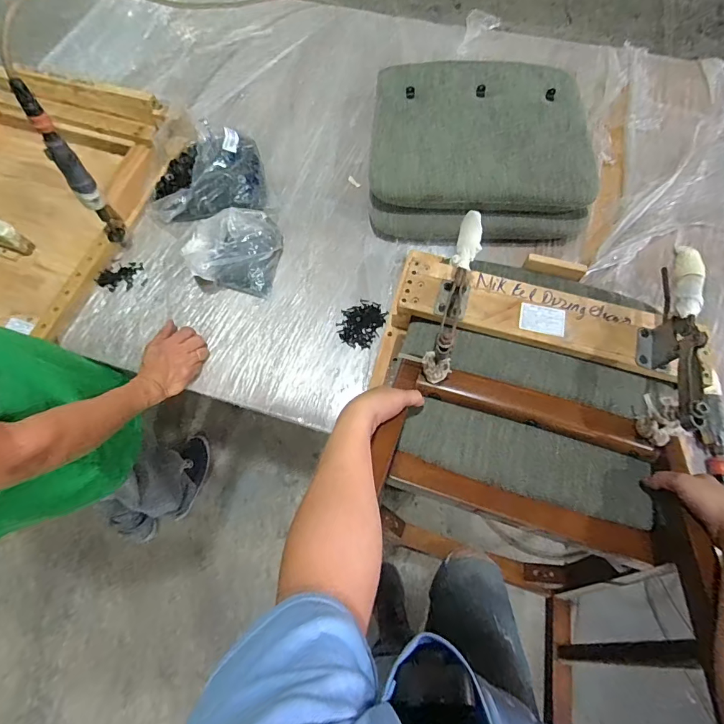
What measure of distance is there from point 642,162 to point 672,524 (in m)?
0.760

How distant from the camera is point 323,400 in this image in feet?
2.419

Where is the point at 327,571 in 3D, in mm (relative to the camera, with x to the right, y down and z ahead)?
(-30, 183, 372)

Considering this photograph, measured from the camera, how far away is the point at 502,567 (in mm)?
816

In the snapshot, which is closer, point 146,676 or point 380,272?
point 380,272

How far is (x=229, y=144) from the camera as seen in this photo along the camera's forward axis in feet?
2.746

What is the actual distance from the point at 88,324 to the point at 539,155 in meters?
0.955

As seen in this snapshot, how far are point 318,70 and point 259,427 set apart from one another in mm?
1147

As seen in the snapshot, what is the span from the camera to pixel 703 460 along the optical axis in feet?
2.178

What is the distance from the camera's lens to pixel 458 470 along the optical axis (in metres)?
0.620

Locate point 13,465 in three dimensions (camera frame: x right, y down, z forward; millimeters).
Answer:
(-395, 115, 481)

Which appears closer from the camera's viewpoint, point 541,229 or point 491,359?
point 491,359

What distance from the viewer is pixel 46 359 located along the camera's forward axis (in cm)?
68.3

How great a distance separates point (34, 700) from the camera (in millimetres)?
1282

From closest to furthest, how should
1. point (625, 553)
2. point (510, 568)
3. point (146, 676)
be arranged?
point (625, 553)
point (510, 568)
point (146, 676)

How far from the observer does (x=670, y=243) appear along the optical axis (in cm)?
78.1

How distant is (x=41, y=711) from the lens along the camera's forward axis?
4.168 feet

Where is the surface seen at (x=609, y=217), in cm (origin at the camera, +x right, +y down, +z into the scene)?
(52.6, -30.8, 81.8)

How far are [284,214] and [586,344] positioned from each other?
655 millimetres

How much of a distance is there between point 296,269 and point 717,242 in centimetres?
85.5

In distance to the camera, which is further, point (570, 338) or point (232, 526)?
point (232, 526)

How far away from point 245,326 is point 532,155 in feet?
2.116

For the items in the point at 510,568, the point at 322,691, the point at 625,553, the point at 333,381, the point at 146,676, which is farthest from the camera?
the point at 146,676
